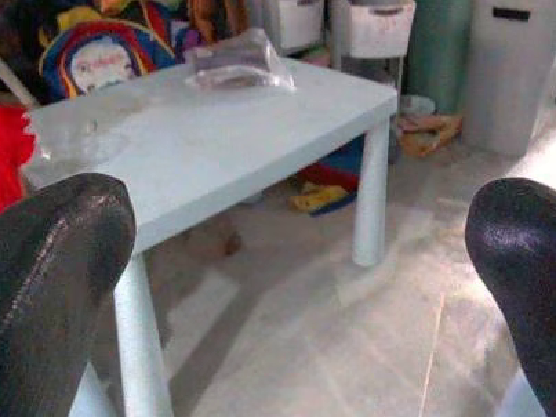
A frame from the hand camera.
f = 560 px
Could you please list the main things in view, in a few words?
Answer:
Table, clear plastic packaging, colourful bag, storage bins, gripper fingers.
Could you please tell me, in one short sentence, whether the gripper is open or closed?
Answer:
The gripper is open.
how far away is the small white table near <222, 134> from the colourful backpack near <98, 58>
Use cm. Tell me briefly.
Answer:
Just about 51.6 cm.
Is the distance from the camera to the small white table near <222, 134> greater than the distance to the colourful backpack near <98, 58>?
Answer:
no
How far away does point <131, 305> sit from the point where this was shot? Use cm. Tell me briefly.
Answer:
Estimated at 81.7 cm.
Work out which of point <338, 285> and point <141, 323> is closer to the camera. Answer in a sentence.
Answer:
Point <141, 323> is nearer the lens.
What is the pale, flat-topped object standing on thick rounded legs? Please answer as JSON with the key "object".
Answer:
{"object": "table"}
